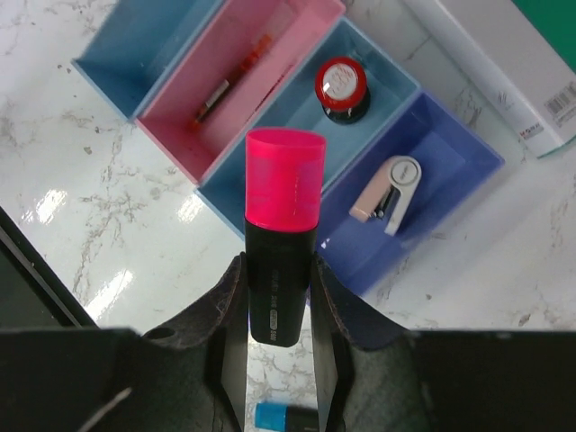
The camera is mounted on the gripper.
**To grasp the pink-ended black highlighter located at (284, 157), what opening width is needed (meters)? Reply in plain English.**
The pink-ended black highlighter located at (284, 157) measures 0.026 meters across.

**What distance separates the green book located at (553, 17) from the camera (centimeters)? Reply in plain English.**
In camera coordinates, the green book located at (553, 17) has a depth of 23.8 centimeters.

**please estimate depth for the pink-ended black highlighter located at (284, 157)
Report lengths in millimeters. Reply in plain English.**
The depth of the pink-ended black highlighter located at (284, 157) is 107 millimeters.

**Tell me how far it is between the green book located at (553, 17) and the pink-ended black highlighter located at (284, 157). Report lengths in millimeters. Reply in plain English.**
The vector from the green book located at (553, 17) to the pink-ended black highlighter located at (284, 157) has a length of 254 millimeters.

